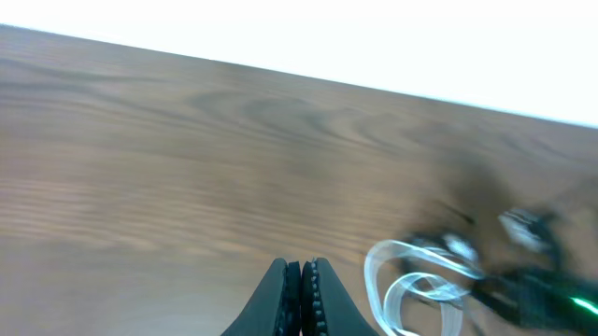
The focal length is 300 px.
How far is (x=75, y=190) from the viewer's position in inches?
16.72

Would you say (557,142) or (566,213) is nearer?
(566,213)

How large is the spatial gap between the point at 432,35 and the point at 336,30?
157mm

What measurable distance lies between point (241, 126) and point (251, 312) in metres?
0.478

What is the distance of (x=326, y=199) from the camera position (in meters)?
0.494

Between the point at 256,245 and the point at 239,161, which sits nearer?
the point at 256,245

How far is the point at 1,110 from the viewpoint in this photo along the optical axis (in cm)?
45.1

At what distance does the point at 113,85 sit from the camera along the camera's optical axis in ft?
1.658

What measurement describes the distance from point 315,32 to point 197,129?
0.252 meters

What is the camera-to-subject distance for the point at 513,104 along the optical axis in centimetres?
64.3

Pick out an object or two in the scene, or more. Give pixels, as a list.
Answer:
- white cable (375, 267)

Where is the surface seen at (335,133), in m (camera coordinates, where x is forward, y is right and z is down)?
(0.552, 0.063, -0.064)

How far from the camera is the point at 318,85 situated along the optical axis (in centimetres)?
59.0

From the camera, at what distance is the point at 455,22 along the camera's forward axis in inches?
18.66

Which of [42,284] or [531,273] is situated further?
[42,284]

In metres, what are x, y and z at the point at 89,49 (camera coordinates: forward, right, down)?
(0.525, -0.371, -0.209)

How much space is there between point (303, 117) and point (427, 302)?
1.193ft

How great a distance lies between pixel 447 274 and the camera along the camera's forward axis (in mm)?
479
